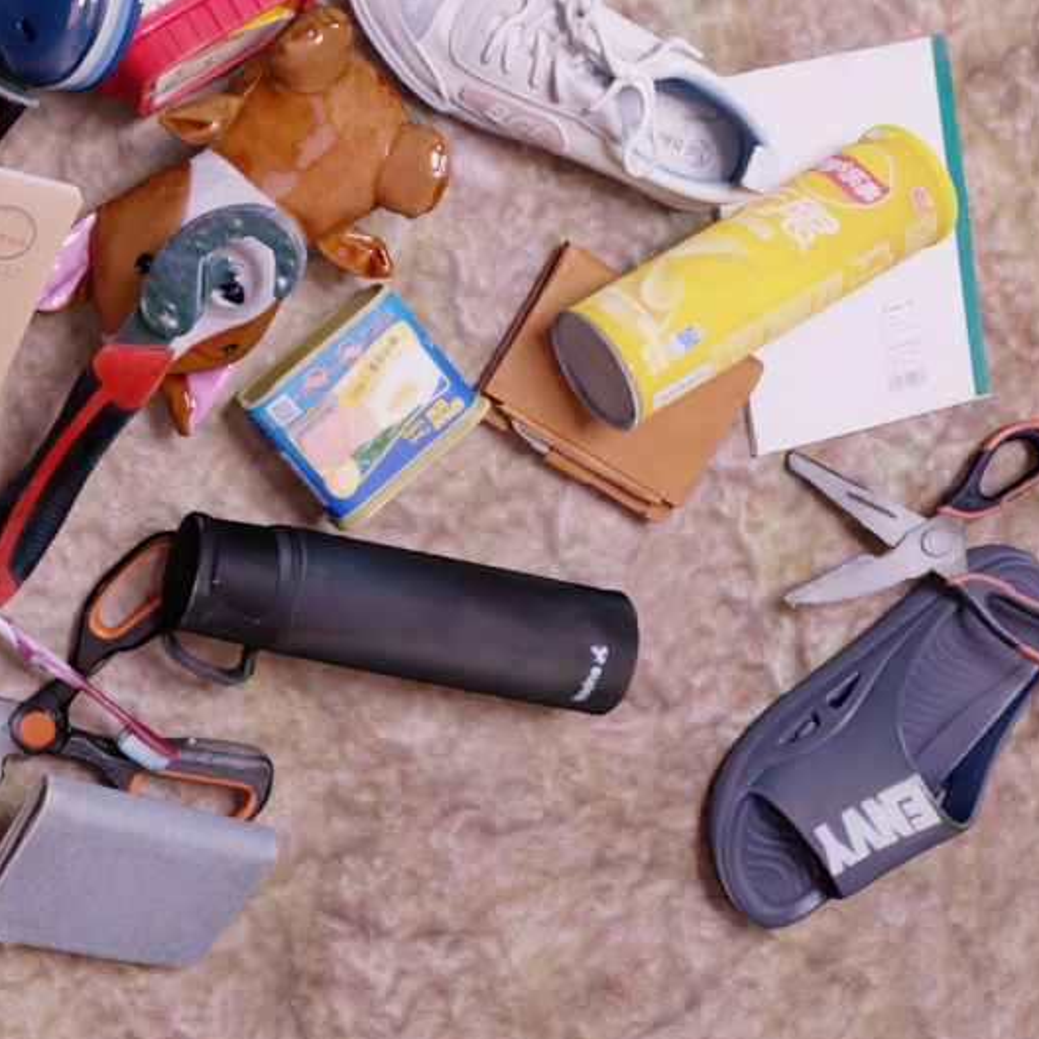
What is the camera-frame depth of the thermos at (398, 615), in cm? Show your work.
Edges: (165, 570), (636, 657)
Real size parallel to the image plane ≈ 24.7 cm
Apparent size = √((636 - 165)² + (657 - 570)²) = 479 px
Focal length ≈ 1810 px
Depth = focal length · real size / apparent size = 1810 · 24.7 / 479 = 93.3 cm
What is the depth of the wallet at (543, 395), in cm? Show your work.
Edges: (510, 323), (714, 454)
Real size parallel to the image plane ≈ 12.9 cm
Apparent size = √((714 - 510)² + (454 - 323)²) = 242 px
Depth = focal length · real size / apparent size = 1810 · 12.9 / 242 = 96.5 cm
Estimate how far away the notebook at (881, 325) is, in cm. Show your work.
Edges: (828, 54), (871, 427)
Real size parallel to the image plane ≈ 20.8 cm
Apparent size = √((871 - 828)² + (427 - 54)²) = 375 px
Depth = focal length · real size / apparent size = 1810 · 20.8 / 375 = 100.4 cm
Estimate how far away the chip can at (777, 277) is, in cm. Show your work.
Edges: (568, 384), (940, 160)
Real size parallel to the image plane ≈ 22.3 cm
Apparent size = √((940 - 568)² + (384 - 160)²) = 434 px
Depth = focal length · real size / apparent size = 1810 · 22.3 / 434 = 93.0 cm
